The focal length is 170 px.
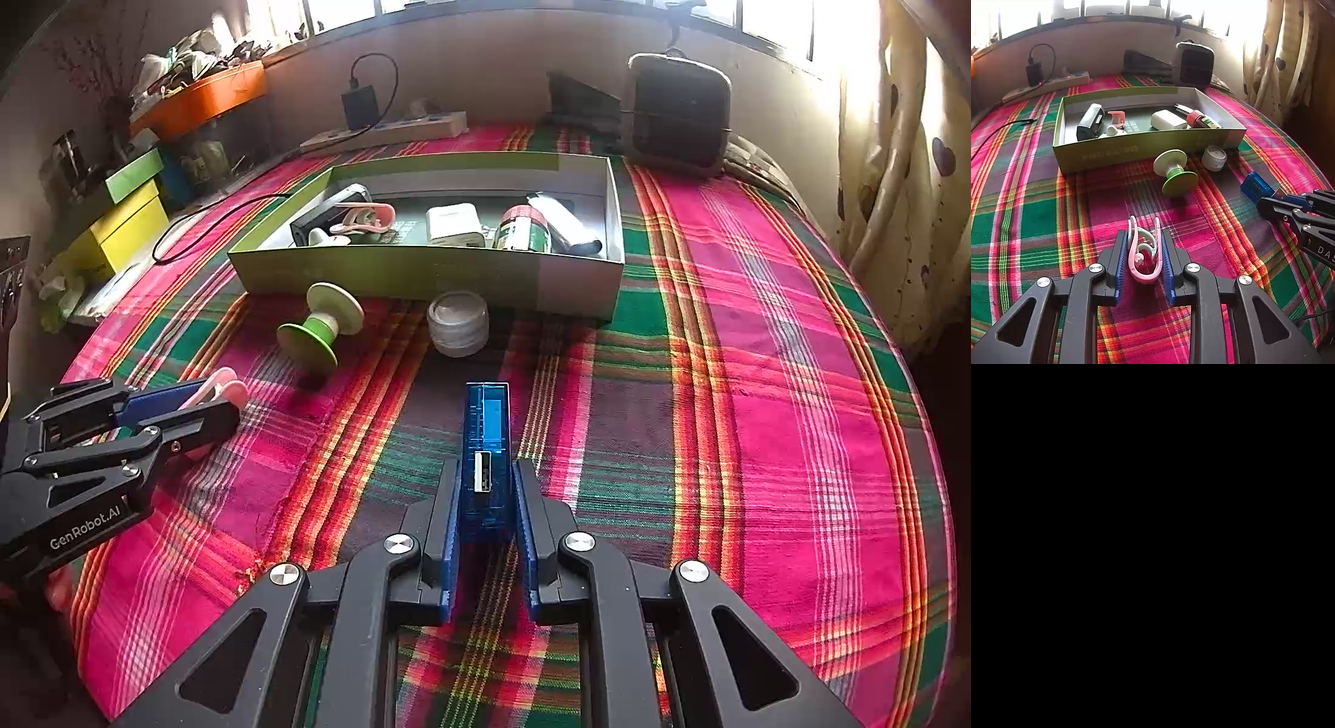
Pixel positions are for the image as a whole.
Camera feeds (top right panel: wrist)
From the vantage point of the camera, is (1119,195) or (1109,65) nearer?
(1119,195)

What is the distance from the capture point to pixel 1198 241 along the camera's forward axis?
13.1cm

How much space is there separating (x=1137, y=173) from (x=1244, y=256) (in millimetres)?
130

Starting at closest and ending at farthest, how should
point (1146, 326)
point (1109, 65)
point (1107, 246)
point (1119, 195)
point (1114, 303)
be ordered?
point (1114, 303)
point (1146, 326)
point (1107, 246)
point (1119, 195)
point (1109, 65)

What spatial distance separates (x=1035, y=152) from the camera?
18.2 cm

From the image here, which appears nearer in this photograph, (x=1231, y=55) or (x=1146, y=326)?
(x=1146, y=326)

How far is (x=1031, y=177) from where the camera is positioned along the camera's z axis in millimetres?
154

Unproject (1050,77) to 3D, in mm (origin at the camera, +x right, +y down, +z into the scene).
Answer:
(-289, -313, 370)

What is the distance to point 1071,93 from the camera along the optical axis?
0.334m

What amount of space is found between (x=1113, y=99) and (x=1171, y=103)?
0.108 metres

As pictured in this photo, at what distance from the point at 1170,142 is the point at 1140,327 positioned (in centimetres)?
17.0

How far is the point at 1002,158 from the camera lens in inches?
6.73

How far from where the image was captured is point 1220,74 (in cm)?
59.0

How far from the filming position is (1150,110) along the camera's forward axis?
27.2 cm

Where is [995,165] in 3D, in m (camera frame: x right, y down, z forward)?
(-0.213, -0.026, 0.160)

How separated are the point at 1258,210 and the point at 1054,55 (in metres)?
0.616

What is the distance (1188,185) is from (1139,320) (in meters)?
0.115

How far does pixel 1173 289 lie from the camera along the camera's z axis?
0.066 m

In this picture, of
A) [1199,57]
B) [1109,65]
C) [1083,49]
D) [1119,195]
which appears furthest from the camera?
[1109,65]

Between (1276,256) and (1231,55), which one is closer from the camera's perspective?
(1276,256)

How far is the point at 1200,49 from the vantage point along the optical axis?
33.4 cm

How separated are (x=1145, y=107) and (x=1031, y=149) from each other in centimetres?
19.4

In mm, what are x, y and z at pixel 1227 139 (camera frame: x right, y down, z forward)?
(99, -57, 210)
